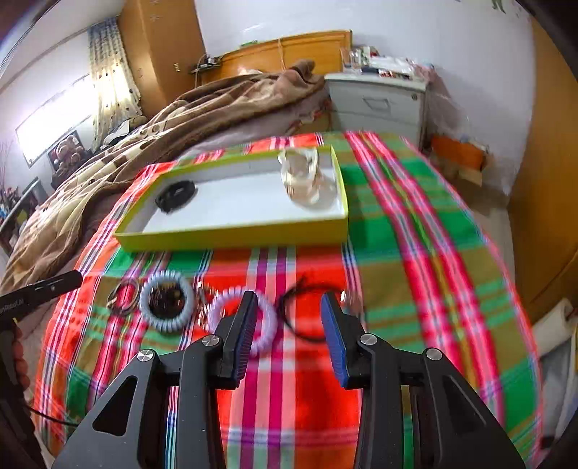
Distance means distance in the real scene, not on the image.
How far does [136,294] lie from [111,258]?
0.099 meters

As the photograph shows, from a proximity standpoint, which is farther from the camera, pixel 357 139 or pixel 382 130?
pixel 382 130

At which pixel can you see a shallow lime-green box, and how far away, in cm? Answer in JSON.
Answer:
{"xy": [231, 236], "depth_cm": 20.0}

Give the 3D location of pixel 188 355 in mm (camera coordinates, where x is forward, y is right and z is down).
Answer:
(67, -36, 41)

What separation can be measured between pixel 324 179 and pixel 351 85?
690 millimetres

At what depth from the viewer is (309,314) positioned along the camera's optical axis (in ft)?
0.526

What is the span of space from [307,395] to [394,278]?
0.374 feet

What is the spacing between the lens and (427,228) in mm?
195

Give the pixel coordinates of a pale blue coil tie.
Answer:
[164, 303]

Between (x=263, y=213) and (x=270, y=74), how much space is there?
1.089 m

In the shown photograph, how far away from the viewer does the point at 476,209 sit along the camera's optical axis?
84.8 cm

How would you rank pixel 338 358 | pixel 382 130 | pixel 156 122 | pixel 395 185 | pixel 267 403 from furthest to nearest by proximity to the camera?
pixel 156 122 > pixel 382 130 > pixel 395 185 > pixel 267 403 > pixel 338 358

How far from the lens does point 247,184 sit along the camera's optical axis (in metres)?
0.294

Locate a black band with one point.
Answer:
[176,195]

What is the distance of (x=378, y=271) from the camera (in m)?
0.175

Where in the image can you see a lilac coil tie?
(264, 325)

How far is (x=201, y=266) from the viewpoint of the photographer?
0.208 m

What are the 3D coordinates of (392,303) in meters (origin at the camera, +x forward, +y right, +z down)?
(0.154, 0.081, 0.047)

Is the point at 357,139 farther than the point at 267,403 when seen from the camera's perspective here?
Yes

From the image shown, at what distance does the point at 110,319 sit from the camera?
0.571 feet

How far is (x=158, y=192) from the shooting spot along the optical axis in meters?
0.311
